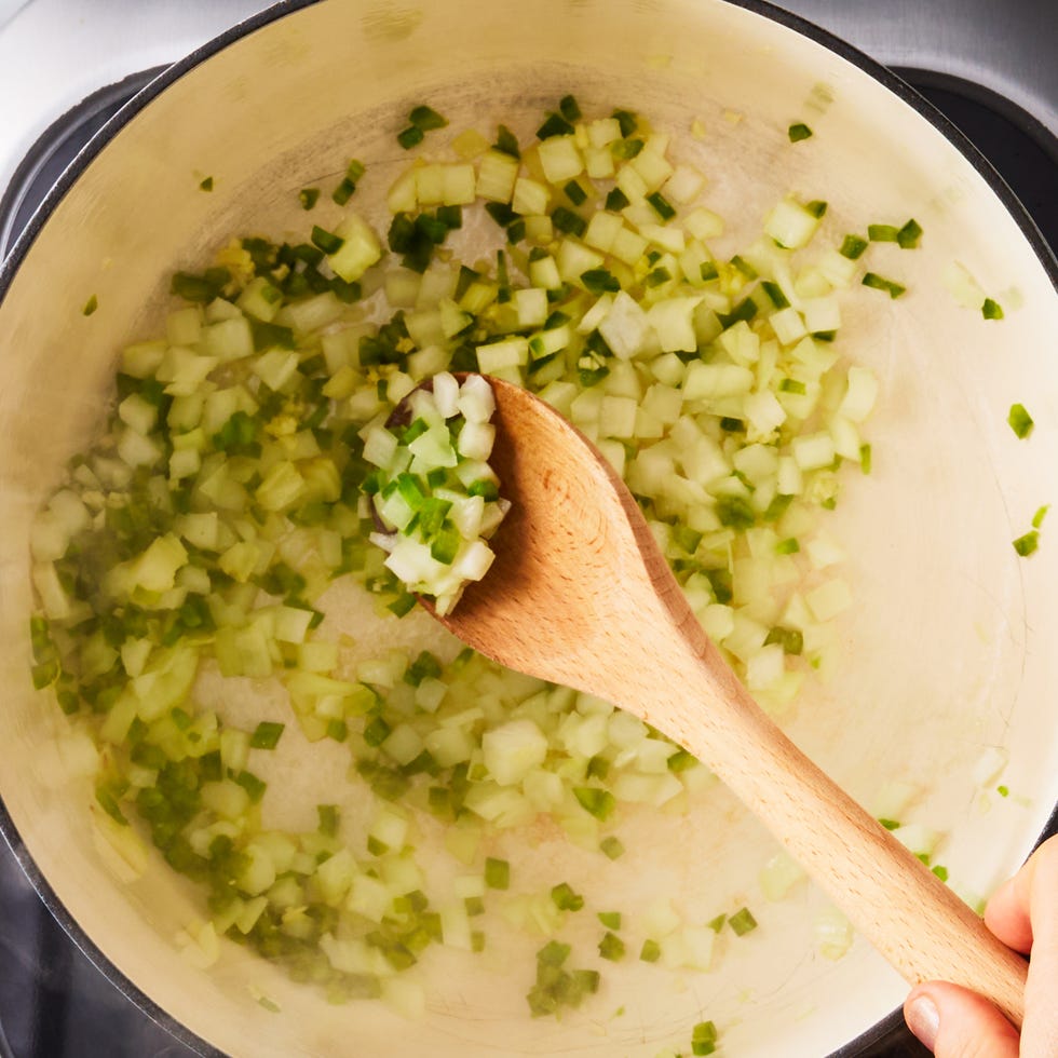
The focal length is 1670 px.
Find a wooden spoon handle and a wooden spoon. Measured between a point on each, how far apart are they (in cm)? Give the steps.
Wooden spoon handle: at (833, 835), depth ≈ 37.0 cm
Wooden spoon: at (687, 692), depth ≈ 40.0 cm
Offset in the image plane ≈ 4.1 cm
Depth offset = 40.0 − 37.0 = 3.0 cm
Total distance = √(offset in the image plane² + depth offset²) = √(4.1² + 3.0²) = 5.1 cm
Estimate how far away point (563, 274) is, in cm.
46.0
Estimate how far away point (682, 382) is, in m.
0.46
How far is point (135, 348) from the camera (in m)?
0.45
